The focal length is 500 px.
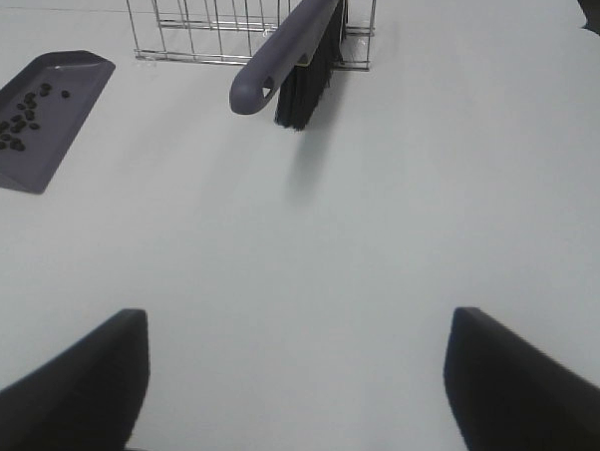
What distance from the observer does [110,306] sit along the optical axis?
413 mm

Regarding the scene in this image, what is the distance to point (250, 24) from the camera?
689 millimetres

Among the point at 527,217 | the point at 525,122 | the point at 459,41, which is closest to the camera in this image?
the point at 527,217

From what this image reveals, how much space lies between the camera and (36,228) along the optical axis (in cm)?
46.6

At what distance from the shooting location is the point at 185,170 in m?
0.510

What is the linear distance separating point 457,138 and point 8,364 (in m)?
0.461

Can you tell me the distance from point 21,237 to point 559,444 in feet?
1.585

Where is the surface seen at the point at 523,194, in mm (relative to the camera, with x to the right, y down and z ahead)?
(213, -30, 479)

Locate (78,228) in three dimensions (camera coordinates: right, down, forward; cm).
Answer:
(-20.6, 0.3, 46.5)

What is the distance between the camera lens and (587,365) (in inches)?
14.70

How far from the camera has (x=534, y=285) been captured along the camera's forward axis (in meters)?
0.416

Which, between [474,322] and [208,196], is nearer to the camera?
[474,322]

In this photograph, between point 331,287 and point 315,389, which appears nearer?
point 315,389

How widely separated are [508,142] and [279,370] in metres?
0.340

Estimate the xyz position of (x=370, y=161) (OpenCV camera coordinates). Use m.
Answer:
(0.073, -0.066, 0.514)

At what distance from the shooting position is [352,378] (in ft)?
1.217

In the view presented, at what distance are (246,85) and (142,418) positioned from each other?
25.3cm

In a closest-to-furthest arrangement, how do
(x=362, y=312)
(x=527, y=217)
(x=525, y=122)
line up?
(x=362, y=312), (x=527, y=217), (x=525, y=122)

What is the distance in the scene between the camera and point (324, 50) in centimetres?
55.6

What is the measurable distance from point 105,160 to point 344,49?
0.329 meters

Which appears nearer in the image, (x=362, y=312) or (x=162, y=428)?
(x=162, y=428)

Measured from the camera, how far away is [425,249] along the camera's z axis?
0.442 m

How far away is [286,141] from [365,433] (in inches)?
12.01
